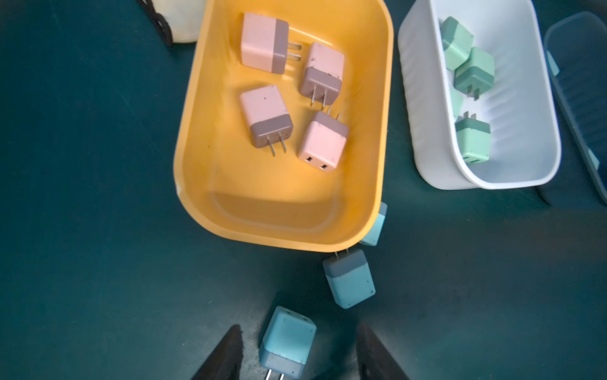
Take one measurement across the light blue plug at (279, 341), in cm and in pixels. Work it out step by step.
True size: about 4.5 cm
Edges: (263, 335), (309, 353)
Size in the image = sqrt((309 - 263)^2 + (353 - 335)^2) = 49 px
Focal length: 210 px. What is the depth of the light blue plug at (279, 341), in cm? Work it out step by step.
Depth = focal length * true size / size in the image = 210 * 4.5 / 49 = 19.3 cm
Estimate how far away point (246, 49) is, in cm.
20.1
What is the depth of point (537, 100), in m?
0.254
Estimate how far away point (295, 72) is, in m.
0.239
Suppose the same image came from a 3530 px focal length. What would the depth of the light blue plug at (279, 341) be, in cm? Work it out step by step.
Depth = focal length * true size / size in the image = 3530 * 4.5 / 49 = 324.2 cm
